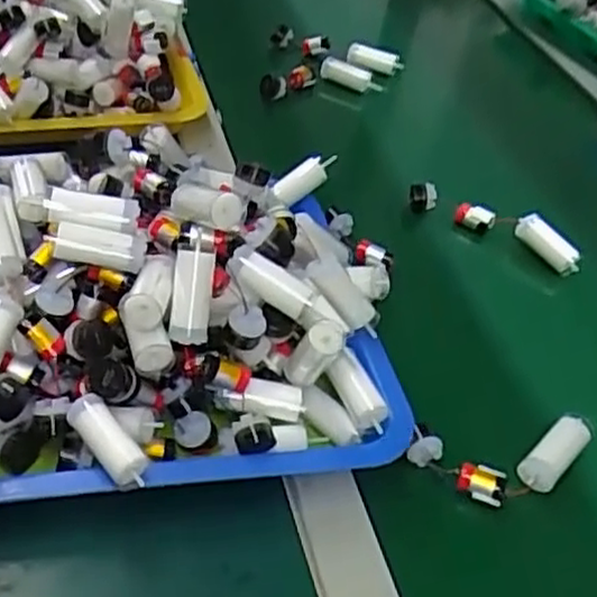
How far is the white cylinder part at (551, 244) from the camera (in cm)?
60.2
